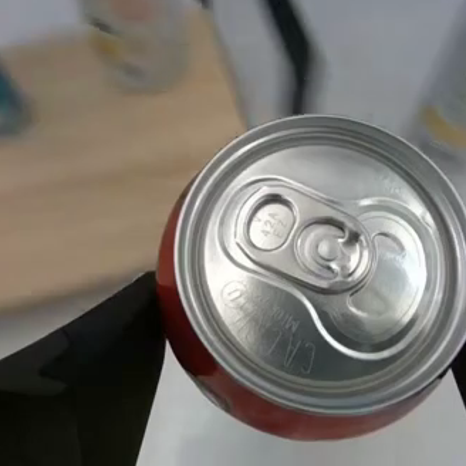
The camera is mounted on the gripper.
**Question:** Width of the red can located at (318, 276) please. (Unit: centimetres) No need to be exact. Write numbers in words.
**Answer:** Six centimetres

